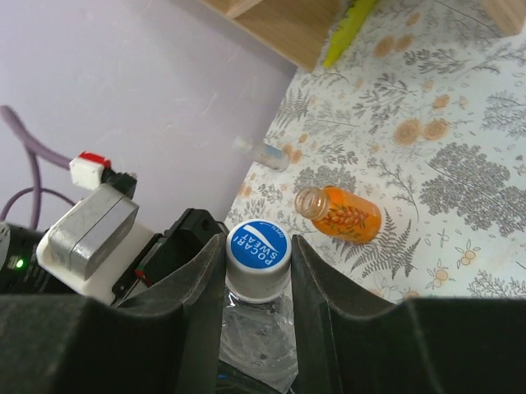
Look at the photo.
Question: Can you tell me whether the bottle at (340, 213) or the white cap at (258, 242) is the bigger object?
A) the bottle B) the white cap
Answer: A

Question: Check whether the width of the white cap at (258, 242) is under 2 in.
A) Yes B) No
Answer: A

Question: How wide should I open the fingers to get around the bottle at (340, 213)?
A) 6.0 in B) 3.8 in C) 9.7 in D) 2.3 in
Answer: D

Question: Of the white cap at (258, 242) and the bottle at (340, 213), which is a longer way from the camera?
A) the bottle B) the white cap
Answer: A

